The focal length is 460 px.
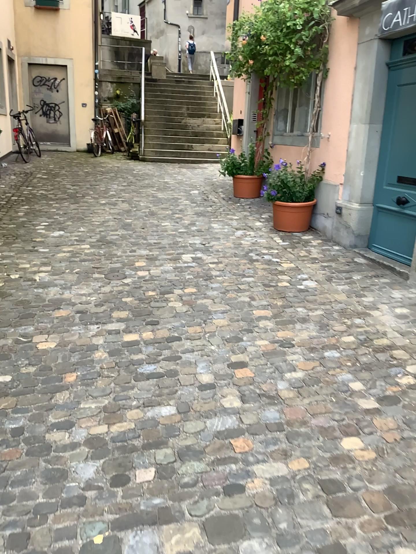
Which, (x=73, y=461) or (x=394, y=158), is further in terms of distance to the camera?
(x=394, y=158)

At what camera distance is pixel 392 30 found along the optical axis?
122 inches

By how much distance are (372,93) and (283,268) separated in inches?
88.0

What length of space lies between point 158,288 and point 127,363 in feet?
3.76

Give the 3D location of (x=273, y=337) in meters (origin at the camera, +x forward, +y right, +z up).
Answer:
(3.05, 0.43, -0.44)

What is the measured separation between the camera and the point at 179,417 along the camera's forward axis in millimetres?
2262

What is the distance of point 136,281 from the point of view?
3895mm

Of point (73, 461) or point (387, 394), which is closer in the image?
point (73, 461)

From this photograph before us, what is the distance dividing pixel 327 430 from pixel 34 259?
3.14m

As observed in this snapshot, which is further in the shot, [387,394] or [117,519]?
[387,394]

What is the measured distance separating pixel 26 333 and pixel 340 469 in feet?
6.92

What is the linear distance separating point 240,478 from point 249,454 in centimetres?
15

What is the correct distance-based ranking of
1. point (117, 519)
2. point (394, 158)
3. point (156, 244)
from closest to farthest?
point (117, 519)
point (394, 158)
point (156, 244)

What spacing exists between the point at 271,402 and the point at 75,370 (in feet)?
3.65

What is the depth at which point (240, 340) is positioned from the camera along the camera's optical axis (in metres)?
3.02

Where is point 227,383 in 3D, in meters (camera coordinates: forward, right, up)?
(2.55, 0.11, -0.62)

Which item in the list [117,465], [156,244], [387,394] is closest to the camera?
[117,465]

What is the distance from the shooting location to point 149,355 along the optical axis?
2.81 meters

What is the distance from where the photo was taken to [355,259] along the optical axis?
15.0 feet

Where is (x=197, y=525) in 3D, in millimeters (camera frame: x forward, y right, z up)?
(1687, -36, -930)

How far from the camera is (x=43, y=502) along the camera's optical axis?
1758mm

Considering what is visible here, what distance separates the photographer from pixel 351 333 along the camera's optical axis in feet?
10.2

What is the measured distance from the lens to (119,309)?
339 cm
